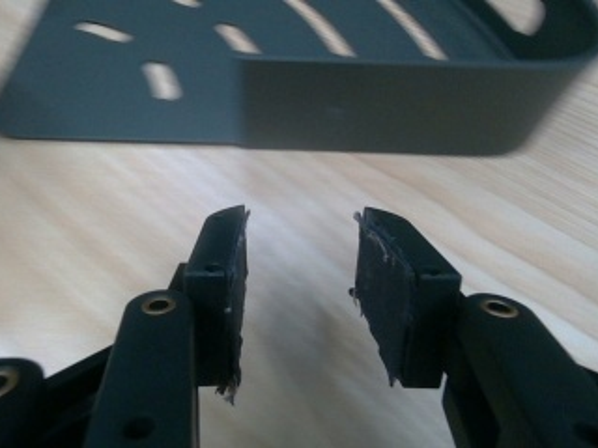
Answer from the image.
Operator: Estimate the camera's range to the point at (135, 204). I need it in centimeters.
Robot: About 13.7 centimeters from the camera.
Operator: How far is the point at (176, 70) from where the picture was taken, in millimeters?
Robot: 170 millimeters, roughly.
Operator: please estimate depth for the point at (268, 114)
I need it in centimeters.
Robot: The point at (268, 114) sits about 13.5 centimeters away.
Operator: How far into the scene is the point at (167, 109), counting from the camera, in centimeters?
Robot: It's 15.8 centimeters away.
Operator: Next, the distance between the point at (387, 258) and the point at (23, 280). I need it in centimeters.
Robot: They're about 11.0 centimeters apart.
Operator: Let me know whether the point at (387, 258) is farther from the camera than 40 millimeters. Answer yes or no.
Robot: yes
